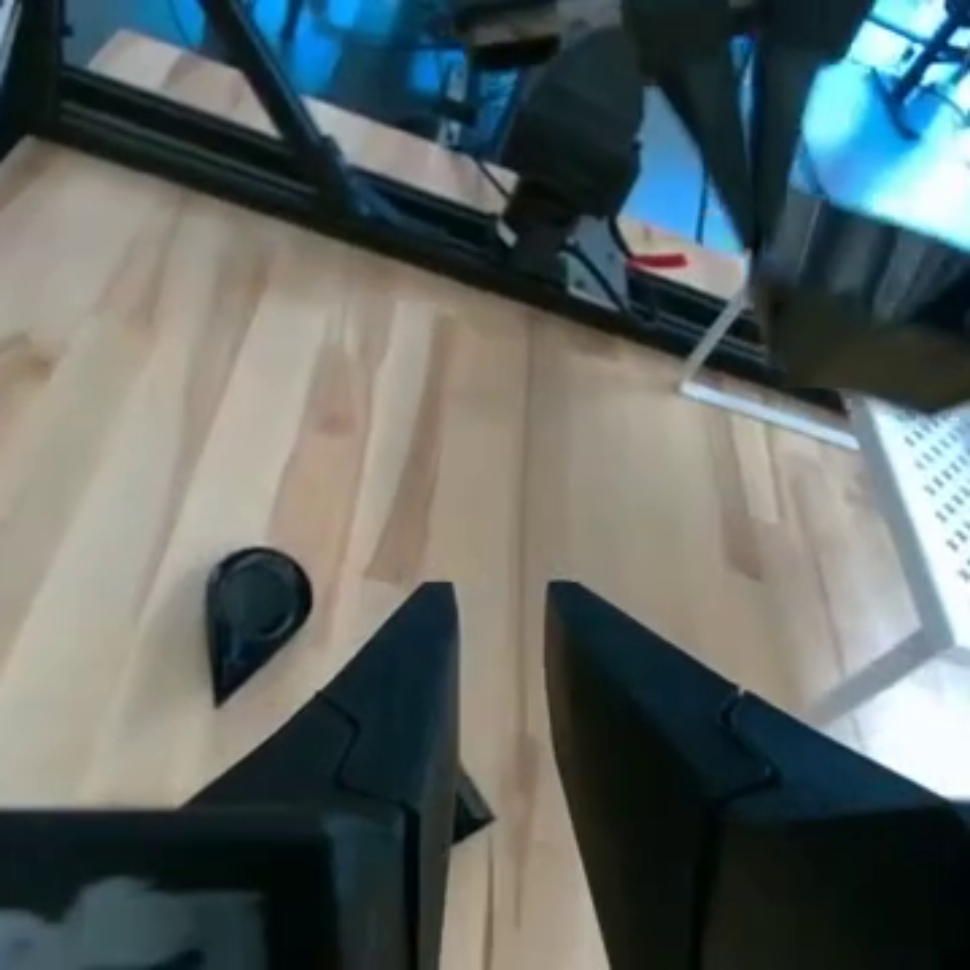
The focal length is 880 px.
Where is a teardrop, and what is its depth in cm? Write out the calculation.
Pixel: (254, 607)
Edges: (209, 586), (275, 653)
Size in the image = √((275 - 209)² + (653 - 586)²) = 94 px
True size ≈ 4.5 cm
Depth = focal length · true size / size in the image = 880 · 4.5 / 94 = 42.1 cm
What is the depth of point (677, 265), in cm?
75.3
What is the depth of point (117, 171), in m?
0.600
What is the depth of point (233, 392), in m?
0.507
